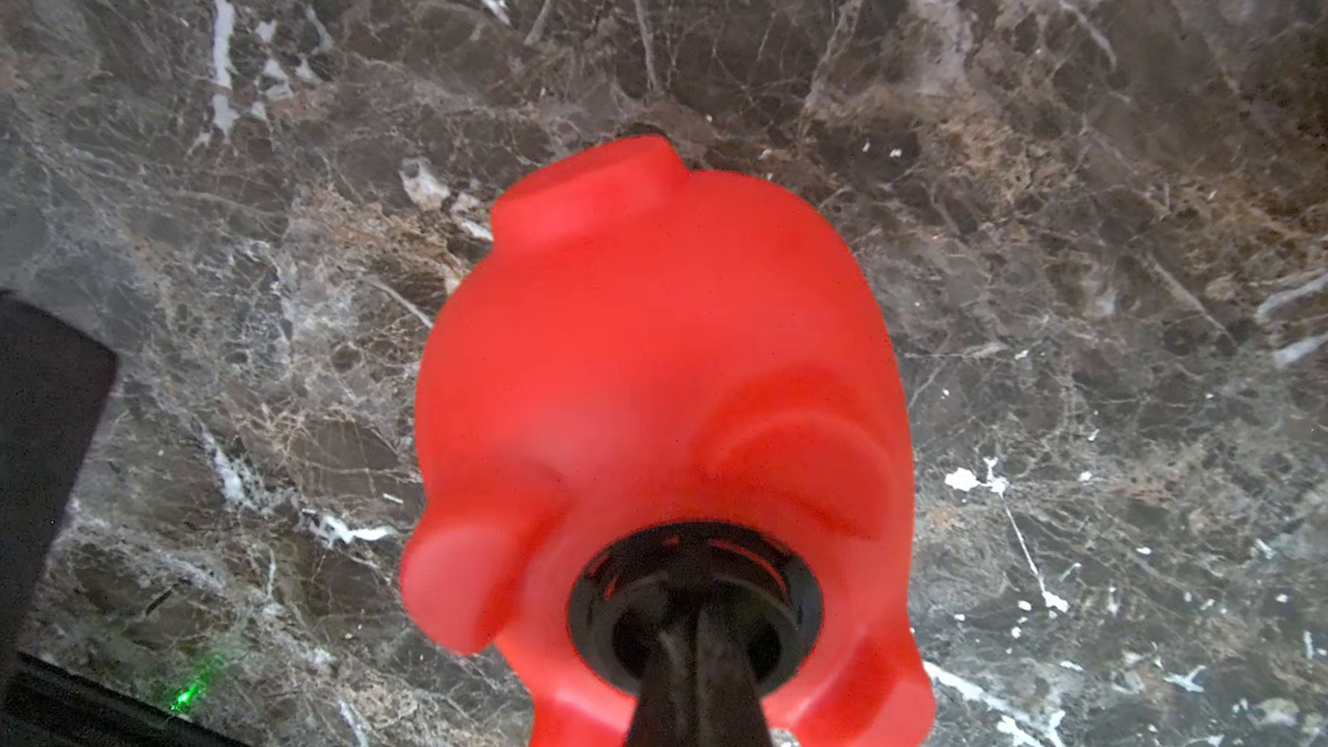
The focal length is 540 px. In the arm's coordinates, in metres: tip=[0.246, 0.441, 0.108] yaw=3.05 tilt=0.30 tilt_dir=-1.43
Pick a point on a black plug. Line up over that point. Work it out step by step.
Black plug: at (802, 596)
Spot straight below the gripper: (720, 431)
Gap right in the picture ≈ 0.016 m
Gap up in the picture ≈ 0.009 m (as if seen from straight overhead; perspective puts the point's pixel below the landing spot)
Picture right, in the arm's axes = (cos(yaw), sin(yaw)) = (cos(3.05), sin(3.05)) = (-0.996, 0.091)
Picture up, in the arm's axes = (-sin(yaw), cos(yaw)) = (-0.091, -0.996)
Move = gap right × picture right + gap up × picture up = 0.016 × (-0.996, 0.091) + 0.009 × (-0.091, -0.996) = (-0.017, -0.008) m
Target = tip + move = (0.246, 0.441) + (-0.017, -0.008) = (0.229, 0.433) m
Length of the move = √((-0.017)² + (-0.008)²) = 0.019 m
Lined up before the move (within 0.02 m)? 0.019 < 0.02, so yes
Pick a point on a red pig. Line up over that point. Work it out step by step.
Red pig: at (662, 379)
Spot straight below the gripper: (720, 431)
Gap right in the picture ≈ -0.006 m
Gap up in the picture ≈ 0.044 m
Picture right, in the arm's axes = (cos(yaw), sin(yaw)) = (cos(3.05), sin(3.05)) = (-0.996, 0.091)
Picture up, in the arm's axes = (-sin(yaw), cos(yaw)) = (-0.091, -0.996)
Move = gap right × picture right + gap up × picture up = -0.006 × (-0.996, 0.091) + 0.044 × (-0.091, -0.996) = (0.002, -0.044) m
Target = tip + move = (0.246, 0.441) + (0.002, -0.044) = (0.248, 0.397) m
Length of the move = √(0.002² + (-0.044)²) = 0.044 m
Lined up before the move (within 0.02 m)? 0.044 ≥ 0.02, so no
